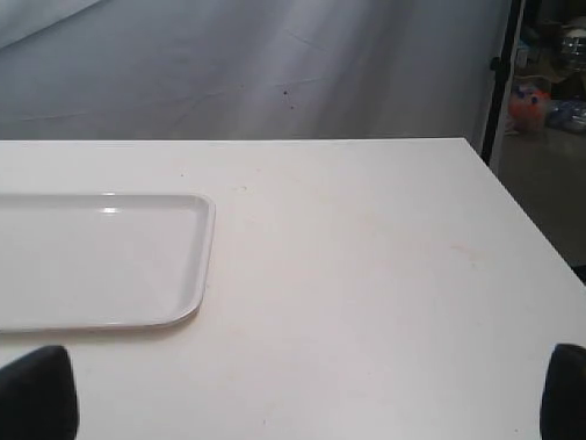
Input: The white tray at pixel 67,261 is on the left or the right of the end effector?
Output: Confirmed: left.
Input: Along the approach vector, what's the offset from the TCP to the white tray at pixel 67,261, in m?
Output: Looks like 0.348 m.
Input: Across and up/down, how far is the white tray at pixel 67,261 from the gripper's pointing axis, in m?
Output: Move 0.192 m left and 0.097 m down.
